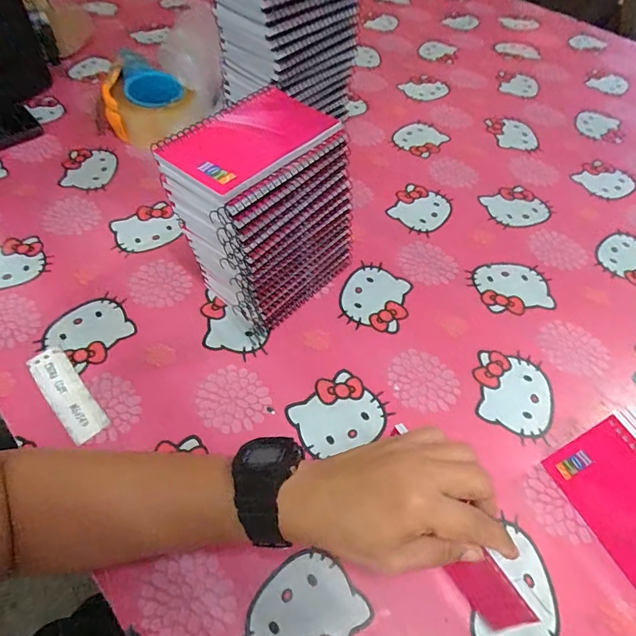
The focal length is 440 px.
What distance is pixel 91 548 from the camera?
0.29 metres

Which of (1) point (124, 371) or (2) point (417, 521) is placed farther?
(1) point (124, 371)

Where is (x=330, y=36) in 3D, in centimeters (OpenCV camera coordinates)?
(1.4, -30.6, 48.3)

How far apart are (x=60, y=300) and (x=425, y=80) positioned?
2.174ft

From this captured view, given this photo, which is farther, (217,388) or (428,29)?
(428,29)

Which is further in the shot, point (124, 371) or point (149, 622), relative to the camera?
point (124, 371)

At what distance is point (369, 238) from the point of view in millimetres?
521

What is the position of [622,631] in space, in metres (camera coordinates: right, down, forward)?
(0.212, 0.218, 0.310)

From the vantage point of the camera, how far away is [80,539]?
0.945 feet

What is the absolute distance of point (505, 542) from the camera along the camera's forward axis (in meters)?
0.26

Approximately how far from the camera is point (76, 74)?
27.97 inches

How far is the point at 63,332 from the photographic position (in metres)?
0.44

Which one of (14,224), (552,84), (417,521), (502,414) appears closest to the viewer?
(417,521)

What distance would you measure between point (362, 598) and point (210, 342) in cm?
25.2

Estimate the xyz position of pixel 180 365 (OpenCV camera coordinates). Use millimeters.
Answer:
(-130, 45, 422)

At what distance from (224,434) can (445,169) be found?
460 millimetres

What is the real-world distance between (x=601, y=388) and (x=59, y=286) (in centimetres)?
55.3

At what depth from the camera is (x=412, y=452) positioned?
0.27 m

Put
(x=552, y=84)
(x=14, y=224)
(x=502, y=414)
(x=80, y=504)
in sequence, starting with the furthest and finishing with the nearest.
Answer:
(x=552, y=84), (x=14, y=224), (x=502, y=414), (x=80, y=504)

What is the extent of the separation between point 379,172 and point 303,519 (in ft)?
1.55

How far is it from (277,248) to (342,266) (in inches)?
5.33

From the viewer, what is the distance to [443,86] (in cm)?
75.2

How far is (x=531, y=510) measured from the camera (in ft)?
1.17
